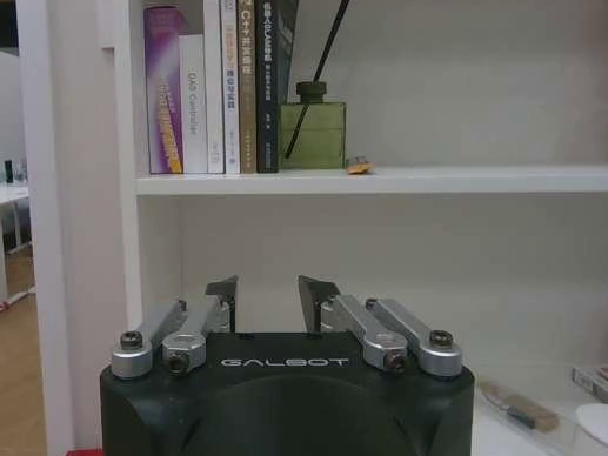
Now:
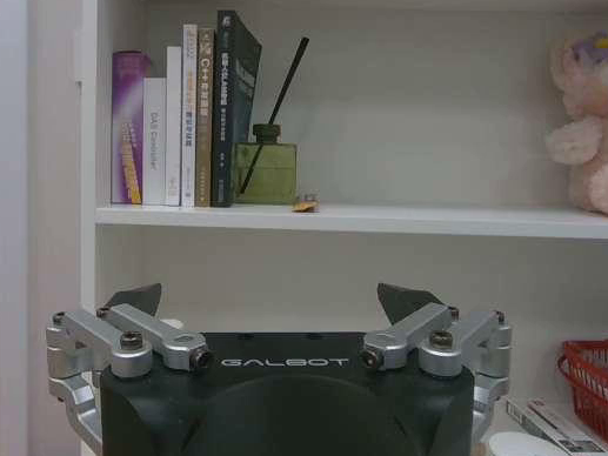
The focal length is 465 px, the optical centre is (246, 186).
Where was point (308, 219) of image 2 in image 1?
[363, 181]
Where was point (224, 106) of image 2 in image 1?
[268, 62]
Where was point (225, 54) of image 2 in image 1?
[267, 4]
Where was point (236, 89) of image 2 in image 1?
[279, 44]
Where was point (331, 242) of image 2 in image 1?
[379, 208]
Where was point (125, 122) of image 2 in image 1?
[161, 85]
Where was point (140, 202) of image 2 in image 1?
[181, 171]
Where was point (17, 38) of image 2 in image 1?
[36, 4]
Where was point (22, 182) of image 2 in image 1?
[51, 158]
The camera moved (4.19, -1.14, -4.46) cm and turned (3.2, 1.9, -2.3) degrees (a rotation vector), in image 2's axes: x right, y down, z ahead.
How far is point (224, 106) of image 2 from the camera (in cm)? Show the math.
In image 1: (268, 62)
Lens distortion: small
Corrected for the turn = (268, 62) rotated by (-3.2, -1.9, 2.3) degrees = (257, 90)
Parallax in x = 257 - 224 = 33 px
Pixels from centre = 257 - 246 = 11 px
Depth = (focal length × move right - pixels from centre × move ahead) / parallax = (465 × 4.19 - 11 × (-4.46)) / 33 = (1948.35 - (-49.06)) / 33 = 1997.41 / 33 = 60.5 cm
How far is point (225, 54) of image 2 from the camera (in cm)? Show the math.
In image 1: (267, 4)
Lens distortion: small
Corrected for the turn = (267, 4) rotated by (-3.2, -1.9, 2.3) degrees = (258, 34)
Parallax in x = 258 - 225 = 33 px
Pixels from centre = 258 - 246 = 12 px
Depth = (focal length × move right - pixels from centre × move ahead) / parallax = (465 × 4.19 - 12 × (-4.46)) / 33 = (1948.35 - (-53.52)) / 33 = 2001.87 / 33 = 60.7 cm
